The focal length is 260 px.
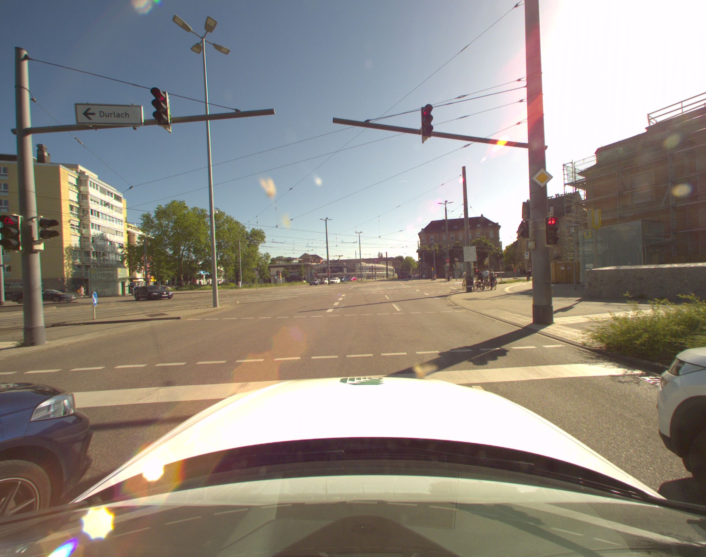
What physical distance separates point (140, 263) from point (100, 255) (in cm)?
898

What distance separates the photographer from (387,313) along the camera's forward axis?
11091mm

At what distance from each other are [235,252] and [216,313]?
5895cm

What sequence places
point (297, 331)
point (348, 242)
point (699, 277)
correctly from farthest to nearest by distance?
point (348, 242)
point (699, 277)
point (297, 331)

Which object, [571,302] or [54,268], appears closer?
[571,302]

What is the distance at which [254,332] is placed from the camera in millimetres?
7748

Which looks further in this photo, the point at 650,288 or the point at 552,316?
the point at 650,288

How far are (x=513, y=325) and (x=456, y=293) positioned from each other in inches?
511

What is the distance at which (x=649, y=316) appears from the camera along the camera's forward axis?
483 cm

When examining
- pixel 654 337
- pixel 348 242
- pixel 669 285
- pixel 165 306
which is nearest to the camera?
pixel 654 337

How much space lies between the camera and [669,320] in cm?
481

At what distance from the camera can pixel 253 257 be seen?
71.8 metres

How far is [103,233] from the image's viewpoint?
54.8 meters

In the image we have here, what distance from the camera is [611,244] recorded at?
1825cm

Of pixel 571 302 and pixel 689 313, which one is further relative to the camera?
pixel 571 302

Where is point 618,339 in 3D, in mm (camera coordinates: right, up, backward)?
(4750, -1131, -4822)

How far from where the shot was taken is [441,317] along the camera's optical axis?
10.1 metres

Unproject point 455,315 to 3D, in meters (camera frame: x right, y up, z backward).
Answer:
(3.77, -1.49, -10.23)

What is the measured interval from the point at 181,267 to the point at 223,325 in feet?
202

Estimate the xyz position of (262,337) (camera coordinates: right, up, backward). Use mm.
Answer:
(-2534, -1579, -6995)

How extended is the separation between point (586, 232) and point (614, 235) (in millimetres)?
1659

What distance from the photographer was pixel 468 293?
19.8m

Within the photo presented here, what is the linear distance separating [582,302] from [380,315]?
28.5 ft
